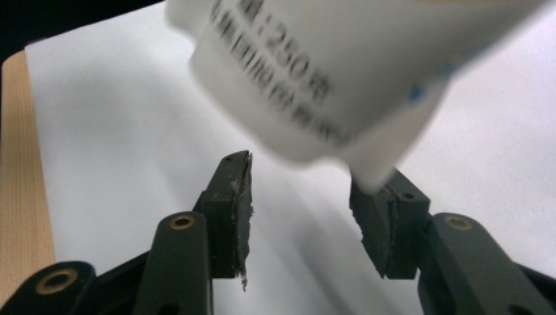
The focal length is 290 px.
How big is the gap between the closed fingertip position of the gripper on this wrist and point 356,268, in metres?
0.048

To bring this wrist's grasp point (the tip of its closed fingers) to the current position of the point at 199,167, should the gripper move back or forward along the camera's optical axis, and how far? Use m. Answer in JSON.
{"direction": "forward", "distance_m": 0.053}

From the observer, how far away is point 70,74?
248mm

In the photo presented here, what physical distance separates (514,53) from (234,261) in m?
0.245

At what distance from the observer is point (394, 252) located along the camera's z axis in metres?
0.073

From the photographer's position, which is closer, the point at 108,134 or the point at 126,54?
the point at 108,134

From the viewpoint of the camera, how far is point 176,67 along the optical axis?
23.2cm

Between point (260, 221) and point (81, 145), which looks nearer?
point (260, 221)

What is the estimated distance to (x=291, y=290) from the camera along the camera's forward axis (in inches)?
4.69

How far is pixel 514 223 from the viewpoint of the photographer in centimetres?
12.8

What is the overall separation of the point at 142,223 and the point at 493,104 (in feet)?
0.710

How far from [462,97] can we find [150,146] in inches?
7.92

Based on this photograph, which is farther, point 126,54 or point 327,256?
point 126,54

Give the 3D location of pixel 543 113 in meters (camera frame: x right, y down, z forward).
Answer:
(0.157, -0.026, 0.166)

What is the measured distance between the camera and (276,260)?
12.8 cm

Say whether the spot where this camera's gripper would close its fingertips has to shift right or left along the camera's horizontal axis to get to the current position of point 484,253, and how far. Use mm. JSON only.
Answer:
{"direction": "right", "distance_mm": 33}

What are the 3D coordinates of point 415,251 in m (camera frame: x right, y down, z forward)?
(0.036, 0.024, 0.073)

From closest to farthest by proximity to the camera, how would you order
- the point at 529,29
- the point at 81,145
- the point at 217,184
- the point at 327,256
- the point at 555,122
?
the point at 217,184 < the point at 327,256 < the point at 555,122 < the point at 81,145 < the point at 529,29

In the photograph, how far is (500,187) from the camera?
0.460 ft

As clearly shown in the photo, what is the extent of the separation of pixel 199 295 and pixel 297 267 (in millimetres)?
83

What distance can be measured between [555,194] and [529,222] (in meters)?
0.023

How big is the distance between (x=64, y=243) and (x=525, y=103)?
272mm

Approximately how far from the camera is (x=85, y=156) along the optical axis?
0.180 meters

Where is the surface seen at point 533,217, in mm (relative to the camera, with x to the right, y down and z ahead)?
(117, 27, 129)

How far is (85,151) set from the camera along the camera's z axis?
18.3cm

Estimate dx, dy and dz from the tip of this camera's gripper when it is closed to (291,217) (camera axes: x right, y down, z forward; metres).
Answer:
(-0.002, 0.021, 0.028)

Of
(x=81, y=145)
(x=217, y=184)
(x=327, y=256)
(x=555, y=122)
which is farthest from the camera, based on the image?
(x=81, y=145)
